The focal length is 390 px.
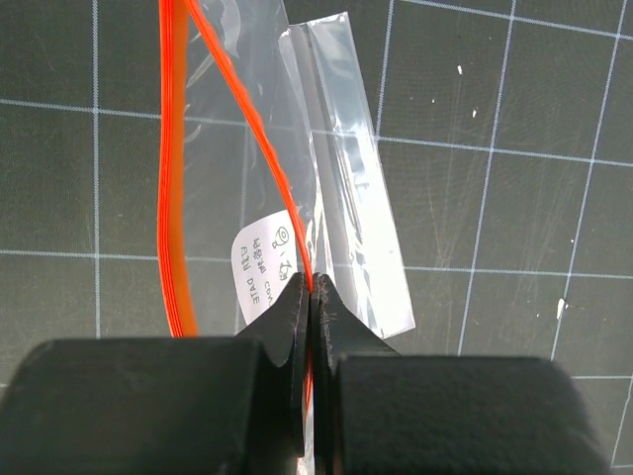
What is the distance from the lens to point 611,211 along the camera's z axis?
366 millimetres

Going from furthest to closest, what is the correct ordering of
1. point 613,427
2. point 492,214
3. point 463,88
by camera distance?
point 613,427 → point 492,214 → point 463,88

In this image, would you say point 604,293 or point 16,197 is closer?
point 16,197

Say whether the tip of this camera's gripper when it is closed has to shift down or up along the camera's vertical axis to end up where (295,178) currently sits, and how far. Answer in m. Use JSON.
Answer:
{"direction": "up", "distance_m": 0.064}

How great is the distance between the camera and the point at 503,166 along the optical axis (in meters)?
0.339

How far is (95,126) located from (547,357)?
1.486 feet

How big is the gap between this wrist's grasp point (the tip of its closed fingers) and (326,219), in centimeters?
16.9

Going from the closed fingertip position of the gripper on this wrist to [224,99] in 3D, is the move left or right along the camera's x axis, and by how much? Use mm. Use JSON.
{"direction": "left", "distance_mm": 68}

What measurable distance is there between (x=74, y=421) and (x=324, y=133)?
0.948 ft

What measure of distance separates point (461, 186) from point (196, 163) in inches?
8.71

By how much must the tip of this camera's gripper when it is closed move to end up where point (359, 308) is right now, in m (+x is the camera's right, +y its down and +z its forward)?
(0.038, 0.042, 0.180)

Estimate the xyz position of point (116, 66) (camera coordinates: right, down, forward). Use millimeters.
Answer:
(-145, -122, 275)

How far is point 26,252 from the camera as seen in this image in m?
0.287

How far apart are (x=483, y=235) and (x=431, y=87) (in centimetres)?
13.7

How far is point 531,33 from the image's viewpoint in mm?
322

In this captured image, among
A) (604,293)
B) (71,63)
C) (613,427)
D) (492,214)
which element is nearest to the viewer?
(71,63)

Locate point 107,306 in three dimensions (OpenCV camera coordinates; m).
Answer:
(-0.166, 0.055, 0.303)

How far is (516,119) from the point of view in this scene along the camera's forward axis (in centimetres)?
33.3

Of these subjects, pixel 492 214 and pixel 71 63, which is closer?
pixel 71 63

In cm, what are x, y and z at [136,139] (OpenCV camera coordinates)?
(-13.4, -7.3, 28.6)

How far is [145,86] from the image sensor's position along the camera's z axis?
0.280m

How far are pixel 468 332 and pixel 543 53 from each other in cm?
25.4

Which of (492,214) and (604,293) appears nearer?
(492,214)

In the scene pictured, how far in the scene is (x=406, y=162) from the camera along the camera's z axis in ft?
1.061

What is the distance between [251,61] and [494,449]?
0.303 metres

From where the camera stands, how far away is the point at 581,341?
388 mm

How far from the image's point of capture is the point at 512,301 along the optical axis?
0.365m
